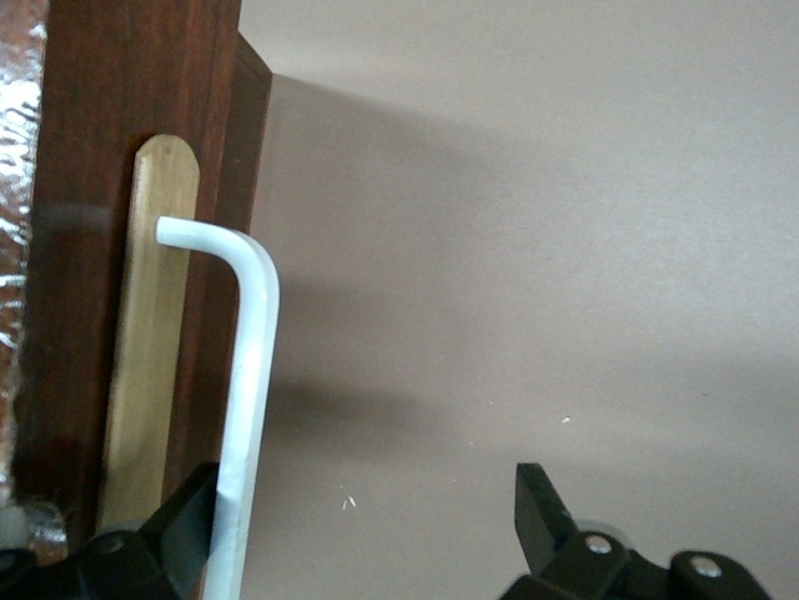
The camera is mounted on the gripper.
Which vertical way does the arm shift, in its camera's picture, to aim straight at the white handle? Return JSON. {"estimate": "up"}
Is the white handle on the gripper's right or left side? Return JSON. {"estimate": "left"}
